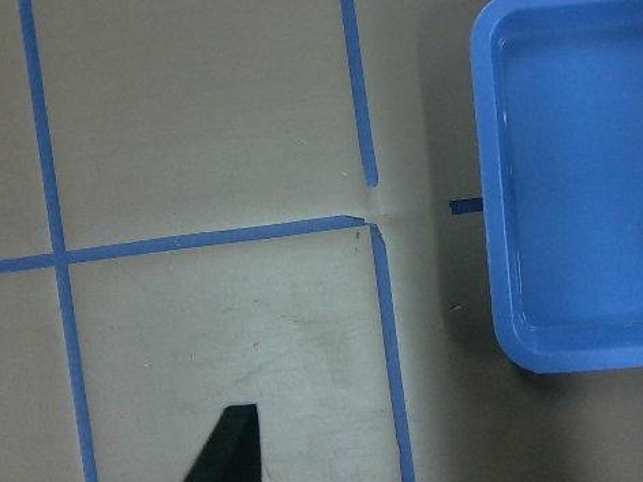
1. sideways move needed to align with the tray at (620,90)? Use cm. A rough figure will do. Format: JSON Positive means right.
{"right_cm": 14}
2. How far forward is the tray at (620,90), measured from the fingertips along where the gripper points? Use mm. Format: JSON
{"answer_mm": 311}
